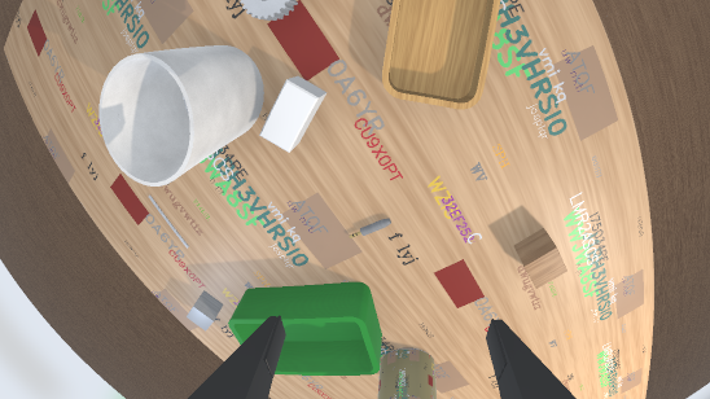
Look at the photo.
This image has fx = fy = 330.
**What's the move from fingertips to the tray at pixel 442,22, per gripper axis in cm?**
4.3 right, 14.0 up, 17.1 forward

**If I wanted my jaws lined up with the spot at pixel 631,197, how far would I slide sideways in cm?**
26.7 right

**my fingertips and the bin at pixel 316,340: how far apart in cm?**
29.5

